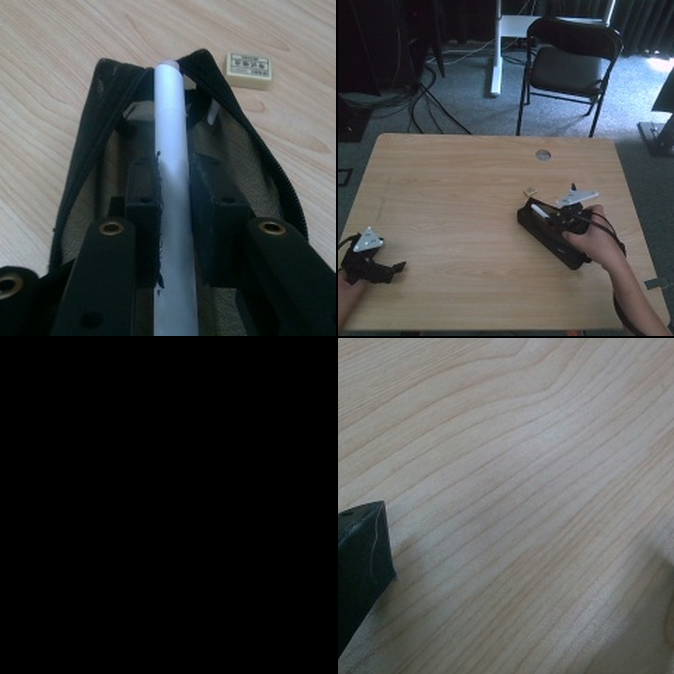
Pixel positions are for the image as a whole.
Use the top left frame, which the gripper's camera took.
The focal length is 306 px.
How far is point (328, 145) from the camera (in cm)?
20.6
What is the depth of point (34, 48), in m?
0.240
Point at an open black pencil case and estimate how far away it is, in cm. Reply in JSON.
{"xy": [93, 132], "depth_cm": 12.5}
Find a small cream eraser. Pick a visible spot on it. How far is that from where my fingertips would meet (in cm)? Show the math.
Where the fingertips would meet: pixel (167, 185), depth ≈ 11.2 cm
Small cream eraser: pixel (247, 69), depth ≈ 21.7 cm
Forward = object depth - fingertip depth = 21.7 - 11.2 = 10.5 cm
Right of the fingertips ≈ 6.5 cm
Down from the fingertips ≈ -7.7 cm
Straight-line distance = √(forward² + right² + down²) = √(10.5² + 6.5² + (-7.7)²) = 14.6 cm
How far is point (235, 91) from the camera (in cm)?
22.4
